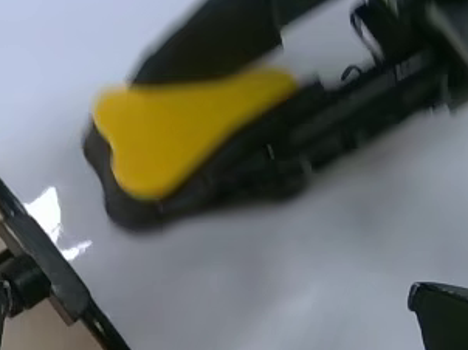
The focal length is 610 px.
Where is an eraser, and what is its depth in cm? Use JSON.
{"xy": [186, 138], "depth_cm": 15.7}
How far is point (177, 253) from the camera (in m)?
0.166
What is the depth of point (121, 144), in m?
0.156
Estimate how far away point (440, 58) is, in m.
0.146
